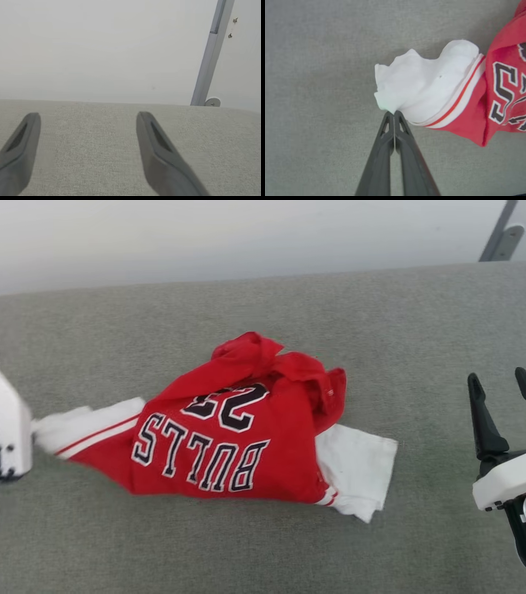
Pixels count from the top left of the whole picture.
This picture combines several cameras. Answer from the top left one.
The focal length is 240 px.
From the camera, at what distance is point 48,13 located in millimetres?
501

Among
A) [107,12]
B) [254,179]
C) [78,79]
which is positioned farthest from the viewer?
[78,79]

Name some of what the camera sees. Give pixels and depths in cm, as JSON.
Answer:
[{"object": "slim grey post", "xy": [222, 11], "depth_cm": 61.1}]

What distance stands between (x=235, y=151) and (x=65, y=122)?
0.269 meters

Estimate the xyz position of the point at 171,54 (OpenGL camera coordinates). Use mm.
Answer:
(98, 107, -610)

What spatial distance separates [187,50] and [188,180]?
56.5 centimetres

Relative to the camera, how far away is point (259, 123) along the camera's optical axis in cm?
50.4

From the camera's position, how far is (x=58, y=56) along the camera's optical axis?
0.561 metres

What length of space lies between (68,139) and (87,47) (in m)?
0.273

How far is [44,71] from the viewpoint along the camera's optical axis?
1.886 feet

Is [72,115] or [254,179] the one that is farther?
[72,115]

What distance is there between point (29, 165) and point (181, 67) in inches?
22.74

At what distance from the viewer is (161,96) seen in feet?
2.209

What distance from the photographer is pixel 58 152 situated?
33.3cm

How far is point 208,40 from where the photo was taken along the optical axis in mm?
640

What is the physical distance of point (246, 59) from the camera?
70.8 centimetres

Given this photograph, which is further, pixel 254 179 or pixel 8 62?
pixel 8 62

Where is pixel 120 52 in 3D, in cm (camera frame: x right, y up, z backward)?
(-2.6, 11.2, -58.2)
